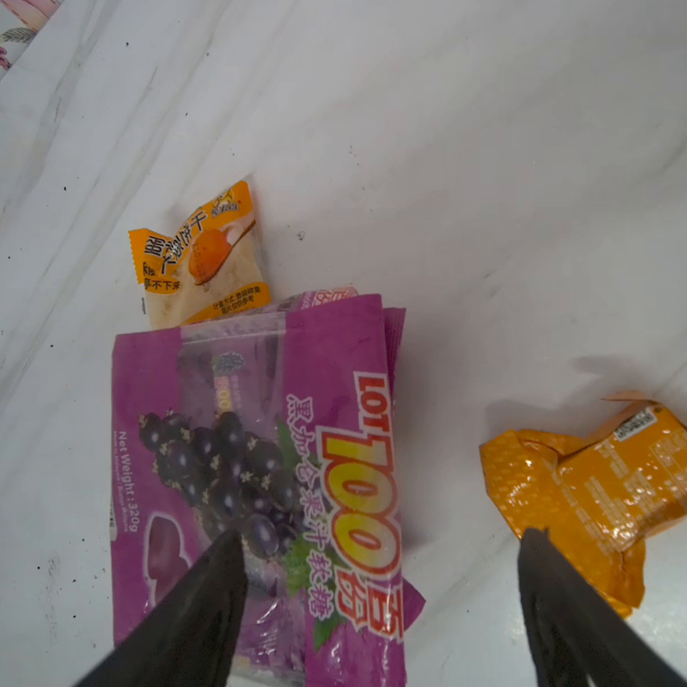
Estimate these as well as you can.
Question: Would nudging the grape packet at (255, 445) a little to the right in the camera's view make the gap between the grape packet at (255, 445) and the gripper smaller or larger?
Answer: smaller

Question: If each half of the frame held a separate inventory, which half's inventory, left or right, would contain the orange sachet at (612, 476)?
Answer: right

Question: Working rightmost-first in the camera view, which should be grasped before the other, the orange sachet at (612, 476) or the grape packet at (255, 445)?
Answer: the orange sachet

